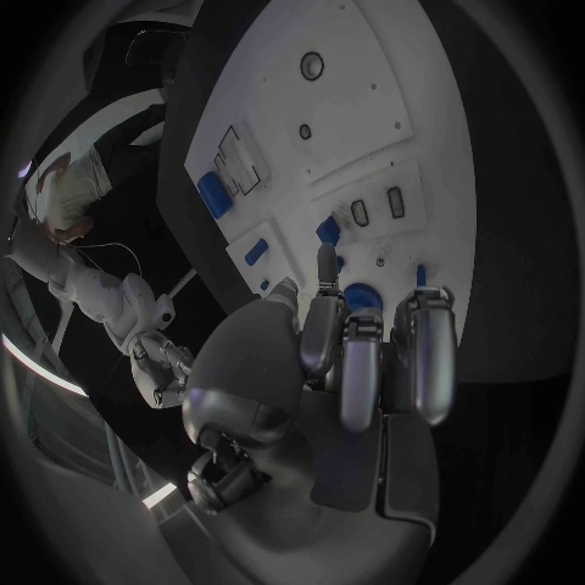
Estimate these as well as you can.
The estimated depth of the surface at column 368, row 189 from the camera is 5.2 inches.
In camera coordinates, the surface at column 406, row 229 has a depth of 5.2 inches.
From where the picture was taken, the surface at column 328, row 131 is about 4.7 inches away.
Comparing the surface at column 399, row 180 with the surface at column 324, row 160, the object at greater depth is the surface at column 324, row 160.
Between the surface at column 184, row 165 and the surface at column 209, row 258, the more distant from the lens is the surface at column 209, row 258.
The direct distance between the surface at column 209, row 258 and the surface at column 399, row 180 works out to 19.0 inches.
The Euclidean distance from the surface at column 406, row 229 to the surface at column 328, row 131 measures 4.0 inches.
